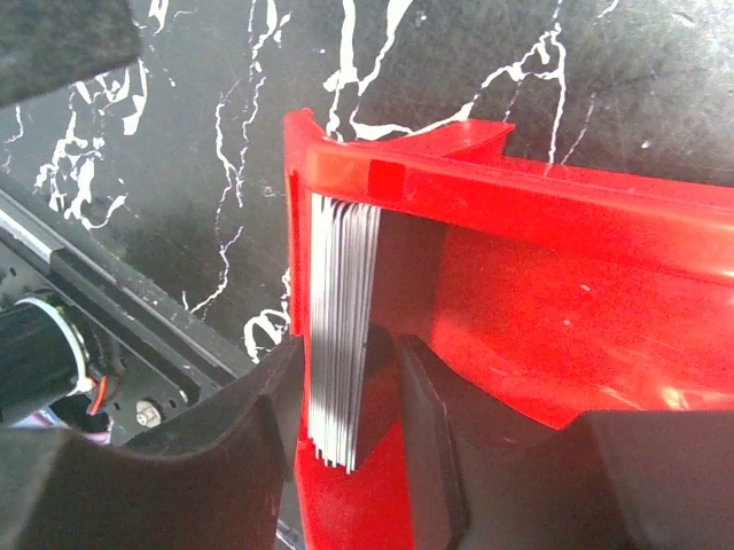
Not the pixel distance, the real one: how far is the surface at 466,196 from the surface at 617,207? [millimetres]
23 millimetres
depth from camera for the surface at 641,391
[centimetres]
15.4 centimetres
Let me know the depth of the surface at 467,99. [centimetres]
15.5 centimetres
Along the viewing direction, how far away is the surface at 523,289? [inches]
6.3 inches
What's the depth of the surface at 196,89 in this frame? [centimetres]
20.0 centimetres
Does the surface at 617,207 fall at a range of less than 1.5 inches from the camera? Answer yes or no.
no
